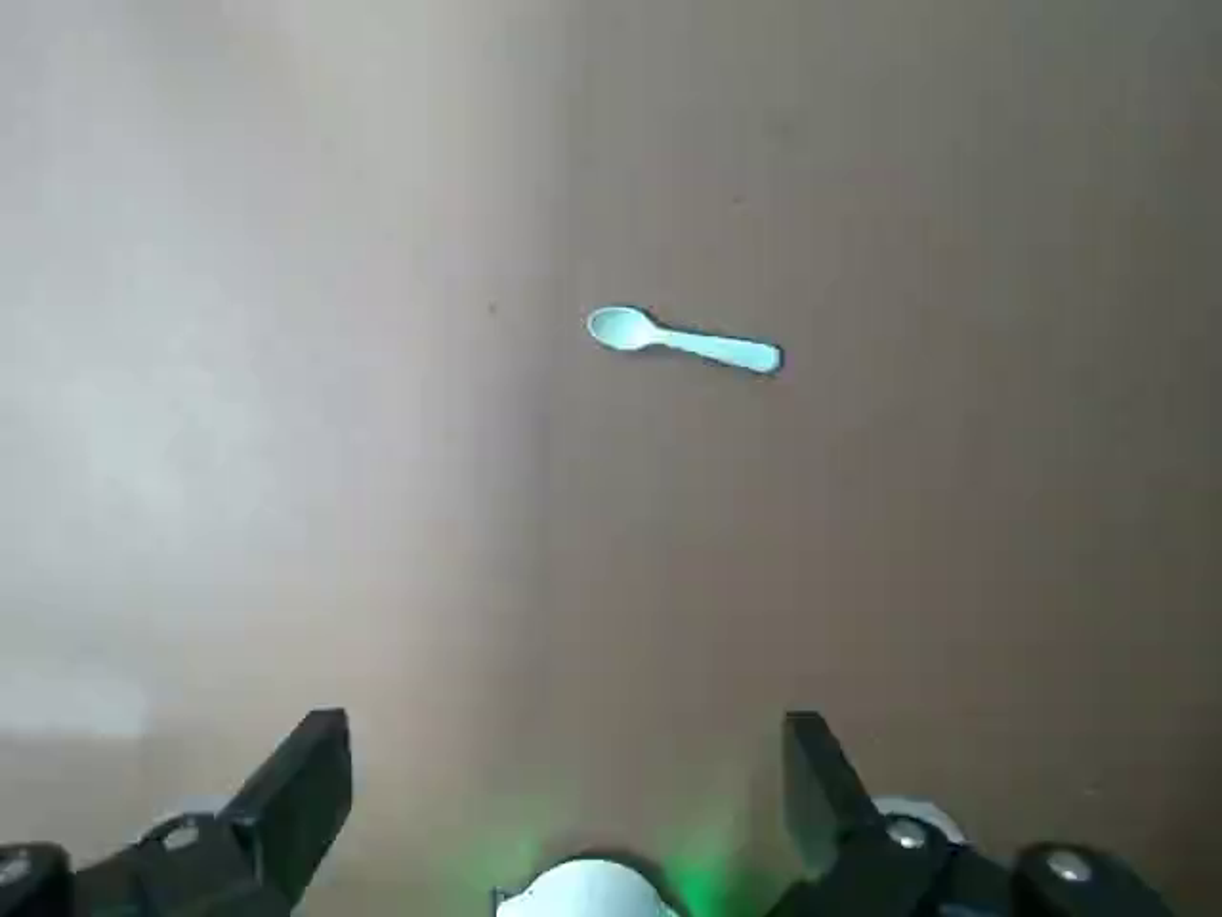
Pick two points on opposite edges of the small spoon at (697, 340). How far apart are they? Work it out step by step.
Actual span ≈ 16.1 cm
Edge pixels: (586, 322), (782, 354)
Span in pixels = sqrt((782 - 586)^2 + (354 - 322)^2) = 199 px
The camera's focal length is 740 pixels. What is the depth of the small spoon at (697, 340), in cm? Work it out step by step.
Depth = focal length * actual span / span in pixels = 740 * 16.1 / 199 = 59.9 cm
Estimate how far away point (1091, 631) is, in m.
0.653
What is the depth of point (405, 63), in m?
0.556
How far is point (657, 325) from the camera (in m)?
0.599
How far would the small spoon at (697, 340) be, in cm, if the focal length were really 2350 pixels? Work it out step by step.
Depth = focal length * actual span / span in pixels = 2350 * 16.1 / 199 = 190.1 cm
